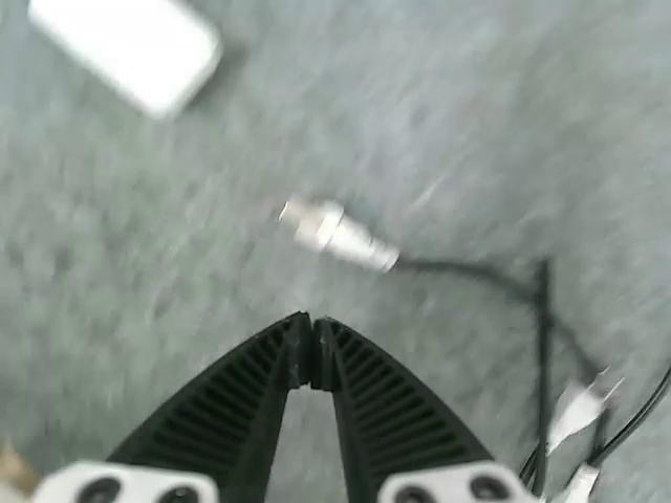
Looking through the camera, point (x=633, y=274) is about 23 cm away.
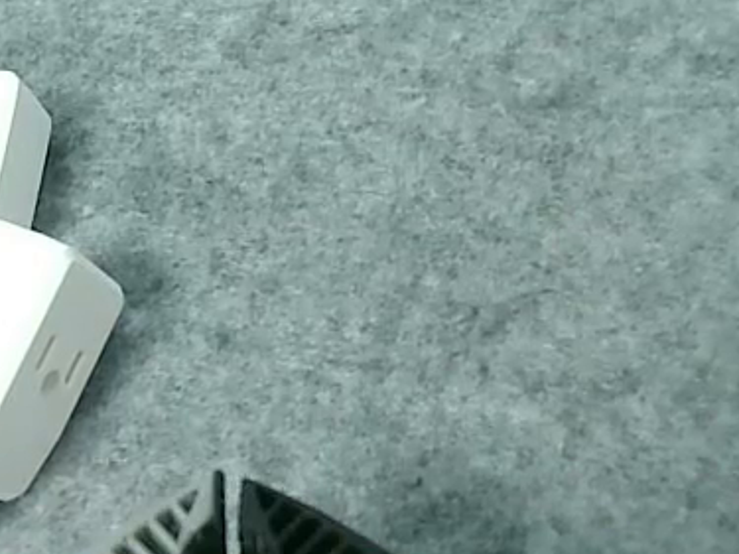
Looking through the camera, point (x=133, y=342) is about 19 cm away.
